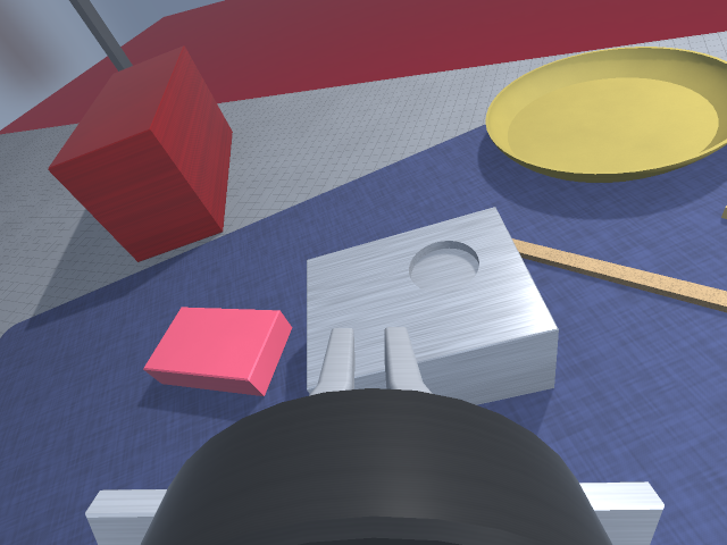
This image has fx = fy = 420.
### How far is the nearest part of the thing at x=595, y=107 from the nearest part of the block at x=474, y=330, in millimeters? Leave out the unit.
65

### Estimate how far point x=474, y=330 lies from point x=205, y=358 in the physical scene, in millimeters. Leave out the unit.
149

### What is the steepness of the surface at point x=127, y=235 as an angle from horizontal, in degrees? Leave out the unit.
90

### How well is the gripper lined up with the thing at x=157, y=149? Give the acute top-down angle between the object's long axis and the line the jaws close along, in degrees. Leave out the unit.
80

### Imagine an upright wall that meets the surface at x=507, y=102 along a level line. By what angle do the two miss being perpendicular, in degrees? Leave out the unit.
52

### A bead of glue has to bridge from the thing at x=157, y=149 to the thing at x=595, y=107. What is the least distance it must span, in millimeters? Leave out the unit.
216

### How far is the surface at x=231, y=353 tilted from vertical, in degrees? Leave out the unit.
90

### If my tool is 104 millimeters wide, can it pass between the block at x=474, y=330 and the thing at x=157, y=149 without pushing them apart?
Yep.

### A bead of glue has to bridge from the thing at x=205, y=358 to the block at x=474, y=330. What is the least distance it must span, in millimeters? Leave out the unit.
27

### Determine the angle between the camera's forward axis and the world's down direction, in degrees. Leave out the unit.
45

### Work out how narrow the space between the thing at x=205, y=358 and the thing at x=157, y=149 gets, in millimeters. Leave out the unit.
92

